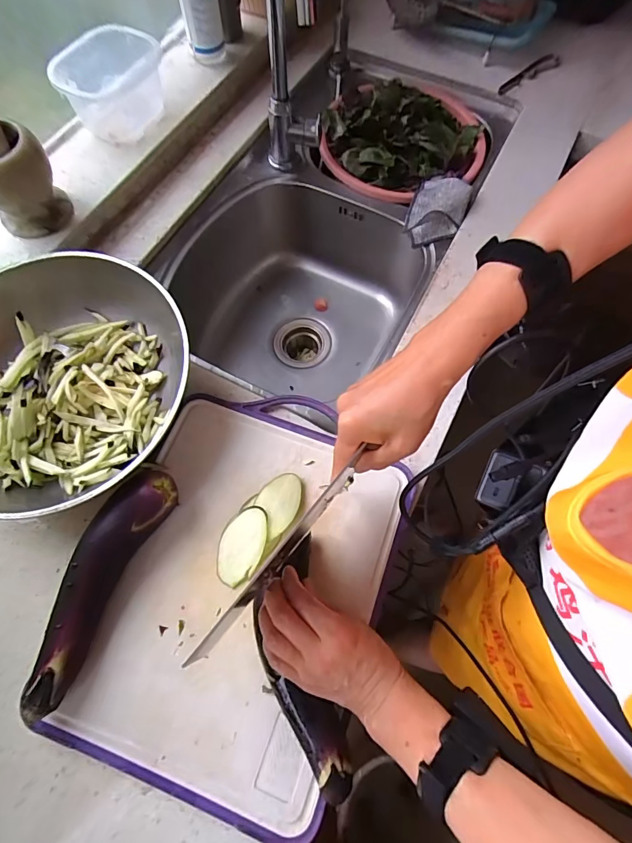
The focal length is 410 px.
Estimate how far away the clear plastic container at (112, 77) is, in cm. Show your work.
Opposite edges: (112, 24), (113, 143)
Physical size ≈ 18.3 cm
Size in pixels = √((113 − 112)² + (143 − 24)²) = 119 px
Distance = focal length × physical size ÷ size in pixels = 410 × 18.3 ÷ 119 = 63.1 cm
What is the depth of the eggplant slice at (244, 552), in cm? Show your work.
Opposite edges: (254, 506), (228, 587)
Physical size ≈ 9.2 cm
Size in pixels = √((254 − 228)² + (587 − 506)²) = 85 px
Distance = focal length × physical size ÷ size in pixels = 410 × 9.2 ÷ 85 = 44.4 cm
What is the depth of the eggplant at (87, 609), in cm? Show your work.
Opposite edges: (162, 469), (19, 711)
Physical size ≈ 28.3 cm
Size in pixels = √((162 − 19)² + (711 − 469)²) = 281 px
Distance = focal length × physical size ÷ size in pixels = 410 × 28.3 ÷ 281 = 41.3 cm
